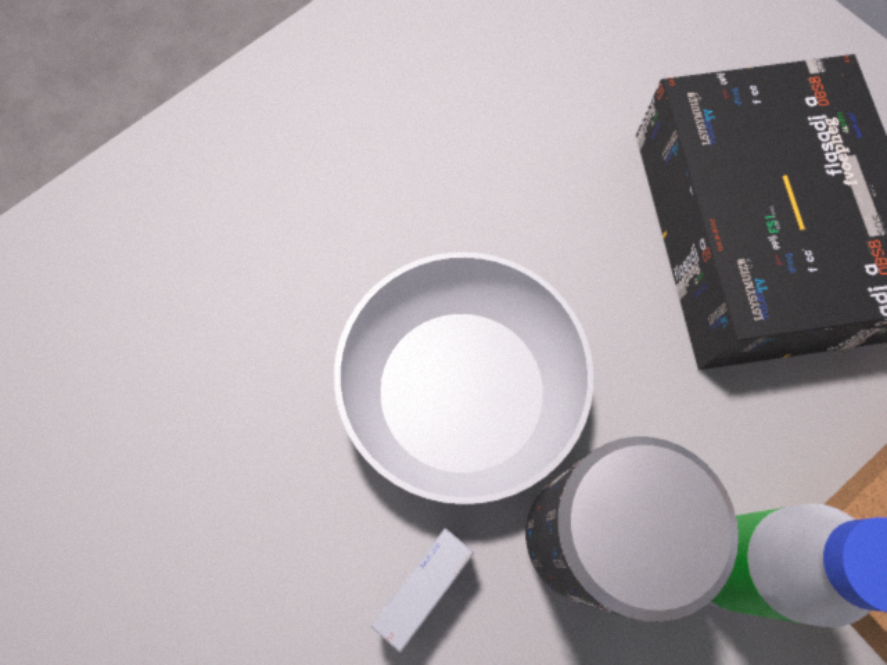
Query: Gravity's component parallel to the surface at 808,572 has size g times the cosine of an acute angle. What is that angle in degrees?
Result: 19 deg
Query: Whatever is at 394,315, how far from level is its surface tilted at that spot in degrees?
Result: 63 deg
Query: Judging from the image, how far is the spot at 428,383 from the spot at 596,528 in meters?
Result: 0.16 m
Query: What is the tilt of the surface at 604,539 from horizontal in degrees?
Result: 0 deg
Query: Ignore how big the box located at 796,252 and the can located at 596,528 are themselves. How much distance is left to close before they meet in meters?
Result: 0.08 m
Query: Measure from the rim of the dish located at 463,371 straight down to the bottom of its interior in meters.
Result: 0.04 m
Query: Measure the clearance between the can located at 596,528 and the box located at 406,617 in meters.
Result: 0.03 m
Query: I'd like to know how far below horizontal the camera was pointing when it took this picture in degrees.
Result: 72 deg
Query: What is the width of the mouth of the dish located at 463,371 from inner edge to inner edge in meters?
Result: 0.12 m
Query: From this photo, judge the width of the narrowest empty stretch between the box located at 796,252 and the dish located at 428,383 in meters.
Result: 0.07 m
